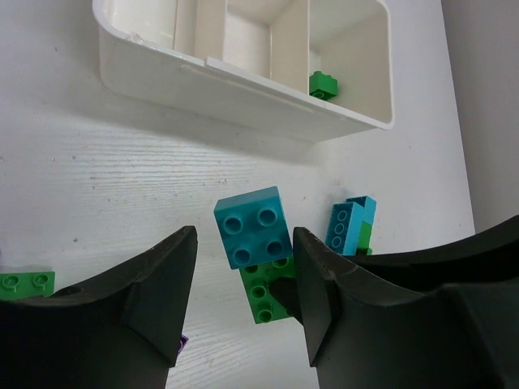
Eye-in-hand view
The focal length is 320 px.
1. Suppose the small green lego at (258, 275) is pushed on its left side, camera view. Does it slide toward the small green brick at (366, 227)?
yes
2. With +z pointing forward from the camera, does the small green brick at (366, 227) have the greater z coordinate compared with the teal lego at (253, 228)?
yes
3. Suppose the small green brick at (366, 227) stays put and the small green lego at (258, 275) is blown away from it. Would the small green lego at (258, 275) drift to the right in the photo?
no
